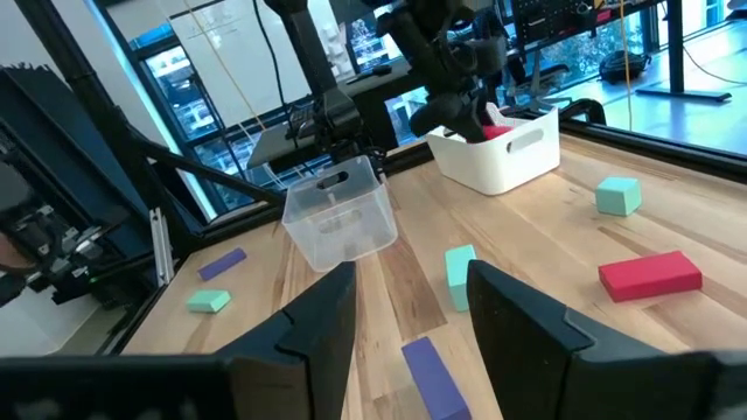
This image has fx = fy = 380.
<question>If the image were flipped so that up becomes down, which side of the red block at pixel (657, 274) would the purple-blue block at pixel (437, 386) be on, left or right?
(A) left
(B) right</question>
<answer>A</answer>
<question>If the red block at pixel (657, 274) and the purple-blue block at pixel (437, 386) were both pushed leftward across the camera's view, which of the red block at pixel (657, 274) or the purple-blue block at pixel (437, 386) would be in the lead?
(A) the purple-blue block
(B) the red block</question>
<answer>A</answer>
